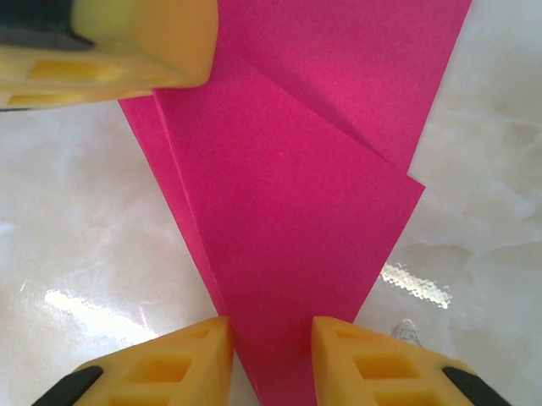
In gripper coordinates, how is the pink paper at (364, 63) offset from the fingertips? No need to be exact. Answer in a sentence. My fingers reach the pink paper at (364, 63) once I move 0.03 metres right, 0.07 metres up and 0.03 metres forward.
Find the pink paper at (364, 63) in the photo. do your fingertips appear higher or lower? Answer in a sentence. In the photo, the fingertips appear lower than the pink paper at (364, 63).
